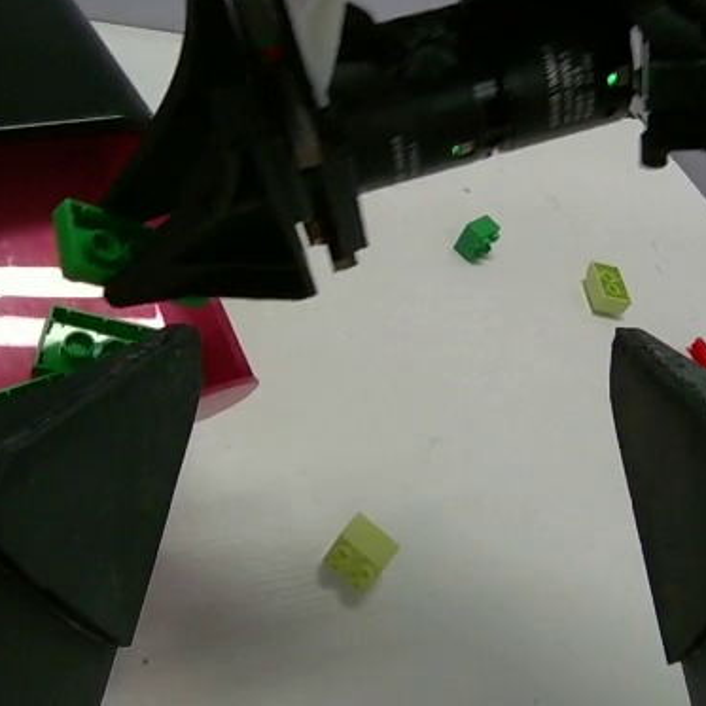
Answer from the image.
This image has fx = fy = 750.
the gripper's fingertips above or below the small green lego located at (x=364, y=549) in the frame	above
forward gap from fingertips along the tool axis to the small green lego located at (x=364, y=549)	2.2 in
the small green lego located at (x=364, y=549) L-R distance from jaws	1.2 in to the left
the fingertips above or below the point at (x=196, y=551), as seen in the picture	above
